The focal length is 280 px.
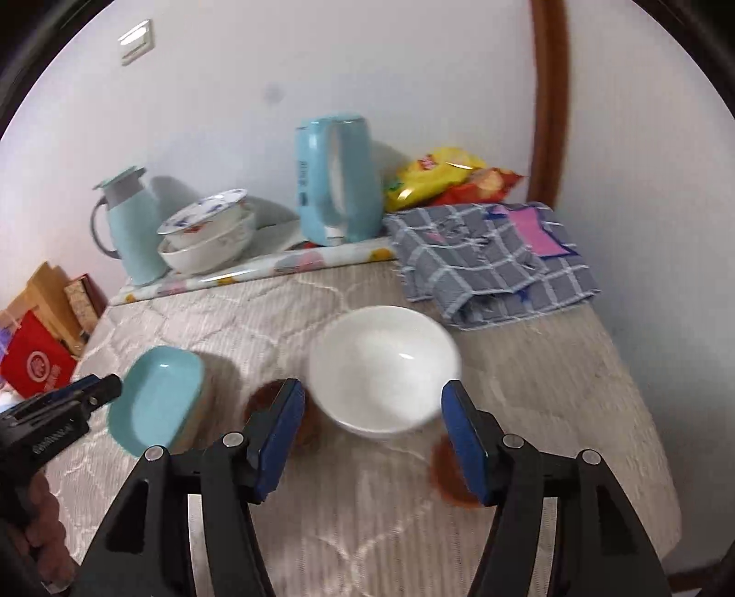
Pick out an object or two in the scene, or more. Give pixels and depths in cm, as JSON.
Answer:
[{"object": "checked cloth", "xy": [487, 256], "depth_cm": 34.5}, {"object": "white bowl", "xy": [383, 367], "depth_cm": 26.9}]

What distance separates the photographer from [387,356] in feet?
0.885

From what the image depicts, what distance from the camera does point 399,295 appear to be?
1.194 feet

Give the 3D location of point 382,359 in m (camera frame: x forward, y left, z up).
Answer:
(0.270, -0.009, -0.045)

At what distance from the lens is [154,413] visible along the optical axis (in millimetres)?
247

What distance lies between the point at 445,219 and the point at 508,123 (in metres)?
0.329

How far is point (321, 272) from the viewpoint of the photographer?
0.413 metres

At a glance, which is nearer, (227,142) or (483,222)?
(483,222)

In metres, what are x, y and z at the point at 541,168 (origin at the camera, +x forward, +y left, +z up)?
(0.476, -0.366, 0.314)

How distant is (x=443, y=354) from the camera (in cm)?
23.5

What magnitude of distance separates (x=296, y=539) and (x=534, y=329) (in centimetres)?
33.6

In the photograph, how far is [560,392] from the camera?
0.799ft

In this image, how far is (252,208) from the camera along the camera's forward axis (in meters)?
0.452

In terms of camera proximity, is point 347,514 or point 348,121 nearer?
point 347,514

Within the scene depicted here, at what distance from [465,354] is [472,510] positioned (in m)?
0.162

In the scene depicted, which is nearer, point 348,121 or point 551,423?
point 551,423

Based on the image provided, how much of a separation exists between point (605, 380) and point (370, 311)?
286 millimetres

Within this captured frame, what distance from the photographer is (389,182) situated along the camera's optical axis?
0.462 metres
